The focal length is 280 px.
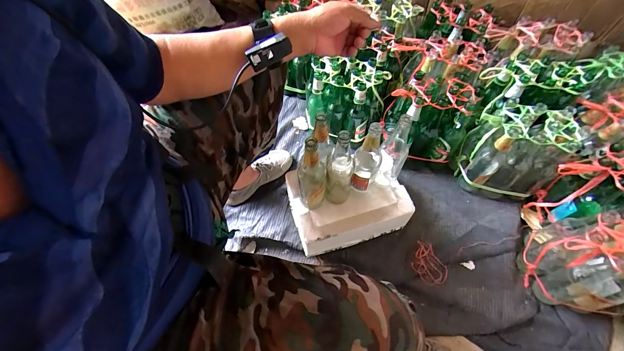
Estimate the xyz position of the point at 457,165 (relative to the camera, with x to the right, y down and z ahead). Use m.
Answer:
(0.474, -0.033, 0.901)

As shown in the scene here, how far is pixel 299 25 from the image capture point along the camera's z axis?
1.541 ft

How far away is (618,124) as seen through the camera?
76.1 cm

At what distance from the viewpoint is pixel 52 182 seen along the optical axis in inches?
7.00

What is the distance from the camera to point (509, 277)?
0.784 m

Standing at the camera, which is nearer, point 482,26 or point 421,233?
point 421,233

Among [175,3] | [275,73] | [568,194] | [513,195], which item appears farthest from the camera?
[175,3]

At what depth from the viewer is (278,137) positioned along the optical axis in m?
1.025

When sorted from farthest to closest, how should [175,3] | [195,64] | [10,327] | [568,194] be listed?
[175,3] → [568,194] → [195,64] → [10,327]

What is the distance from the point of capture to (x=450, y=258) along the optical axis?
80.7 cm

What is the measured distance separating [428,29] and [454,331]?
39.49 inches

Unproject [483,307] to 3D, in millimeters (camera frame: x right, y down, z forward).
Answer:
(464, 357, 748)

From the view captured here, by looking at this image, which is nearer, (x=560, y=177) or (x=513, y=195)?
(x=560, y=177)

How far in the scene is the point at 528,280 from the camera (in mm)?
792

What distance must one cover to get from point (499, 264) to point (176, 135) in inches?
35.64

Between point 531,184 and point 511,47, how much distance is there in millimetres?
486

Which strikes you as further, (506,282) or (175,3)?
(175,3)

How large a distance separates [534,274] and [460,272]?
0.206 m

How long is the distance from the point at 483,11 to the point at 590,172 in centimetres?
63.2

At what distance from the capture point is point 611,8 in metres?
0.885

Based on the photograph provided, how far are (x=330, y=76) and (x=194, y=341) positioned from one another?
75.8 centimetres

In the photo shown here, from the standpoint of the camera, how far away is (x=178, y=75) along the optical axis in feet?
1.415

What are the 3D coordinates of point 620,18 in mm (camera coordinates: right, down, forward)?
(980, -499, 878)
